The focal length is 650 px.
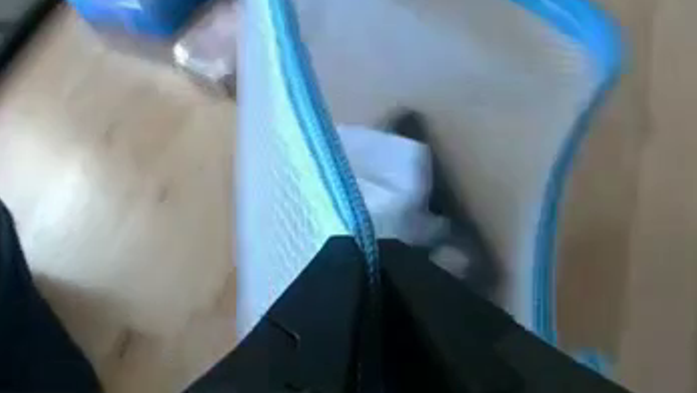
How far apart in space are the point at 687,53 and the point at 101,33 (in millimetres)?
503

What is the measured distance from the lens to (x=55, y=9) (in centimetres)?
67.5

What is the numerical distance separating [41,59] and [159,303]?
0.36m

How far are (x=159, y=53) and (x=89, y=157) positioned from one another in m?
0.12

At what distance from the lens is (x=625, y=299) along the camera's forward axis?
303 millimetres

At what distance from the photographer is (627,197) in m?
0.33

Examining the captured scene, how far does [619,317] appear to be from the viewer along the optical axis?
11.79 inches

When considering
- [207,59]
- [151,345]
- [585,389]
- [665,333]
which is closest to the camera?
[585,389]

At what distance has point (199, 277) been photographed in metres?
0.39

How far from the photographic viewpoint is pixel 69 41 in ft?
2.06

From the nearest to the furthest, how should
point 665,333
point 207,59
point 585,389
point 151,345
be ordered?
point 585,389
point 665,333
point 151,345
point 207,59

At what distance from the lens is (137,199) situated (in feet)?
1.49

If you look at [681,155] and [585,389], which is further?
[681,155]

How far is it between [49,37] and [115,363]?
1.378 feet

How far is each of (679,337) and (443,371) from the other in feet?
0.84

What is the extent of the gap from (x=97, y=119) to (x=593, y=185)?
1.279 feet

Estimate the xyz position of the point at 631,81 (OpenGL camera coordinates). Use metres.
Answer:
(0.159, 0.065, -0.372)

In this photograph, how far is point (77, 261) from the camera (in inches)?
17.17

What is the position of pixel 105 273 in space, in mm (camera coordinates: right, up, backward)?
(-161, -50, -421)

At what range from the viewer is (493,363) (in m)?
0.07

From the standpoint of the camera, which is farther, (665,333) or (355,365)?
(665,333)

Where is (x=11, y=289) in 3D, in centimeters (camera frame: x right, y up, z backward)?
(-17.3, -4.8, -32.3)

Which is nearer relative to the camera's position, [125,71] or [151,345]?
[151,345]
